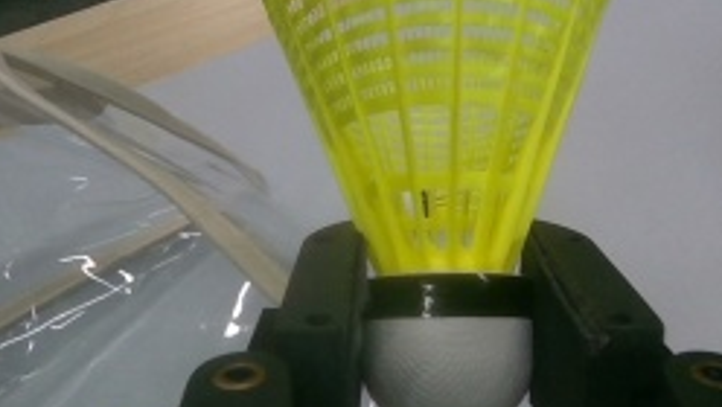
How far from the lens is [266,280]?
153mm

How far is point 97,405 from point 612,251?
31.0 centimetres

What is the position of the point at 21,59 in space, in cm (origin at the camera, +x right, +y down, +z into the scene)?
(-11.3, -4.8, 21.6)

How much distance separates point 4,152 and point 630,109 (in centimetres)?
40.9

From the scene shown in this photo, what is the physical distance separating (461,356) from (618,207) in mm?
354

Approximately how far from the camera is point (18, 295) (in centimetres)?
34.8

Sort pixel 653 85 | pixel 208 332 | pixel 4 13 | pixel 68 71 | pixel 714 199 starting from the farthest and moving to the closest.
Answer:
1. pixel 4 13
2. pixel 653 85
3. pixel 714 199
4. pixel 208 332
5. pixel 68 71

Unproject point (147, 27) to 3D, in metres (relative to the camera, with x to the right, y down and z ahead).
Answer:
(-0.154, -0.127, 0.468)

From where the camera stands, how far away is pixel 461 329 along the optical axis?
0.086 meters

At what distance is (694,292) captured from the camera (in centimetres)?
38.0

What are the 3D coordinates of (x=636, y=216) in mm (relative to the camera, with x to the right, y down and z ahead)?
(178, 9, 402)

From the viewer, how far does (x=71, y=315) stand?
344 millimetres

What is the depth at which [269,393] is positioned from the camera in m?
0.067

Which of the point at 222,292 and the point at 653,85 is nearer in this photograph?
the point at 222,292

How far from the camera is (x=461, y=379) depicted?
8.5 centimetres

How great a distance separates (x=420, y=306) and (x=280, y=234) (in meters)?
0.297

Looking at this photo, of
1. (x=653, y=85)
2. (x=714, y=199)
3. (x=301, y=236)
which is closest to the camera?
(x=301, y=236)

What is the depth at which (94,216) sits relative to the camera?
1.215ft

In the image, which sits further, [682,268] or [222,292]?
[682,268]

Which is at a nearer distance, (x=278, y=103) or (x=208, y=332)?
(x=208, y=332)

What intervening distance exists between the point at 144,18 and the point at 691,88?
402 millimetres

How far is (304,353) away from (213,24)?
1.435 ft

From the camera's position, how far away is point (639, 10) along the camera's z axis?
0.486 metres
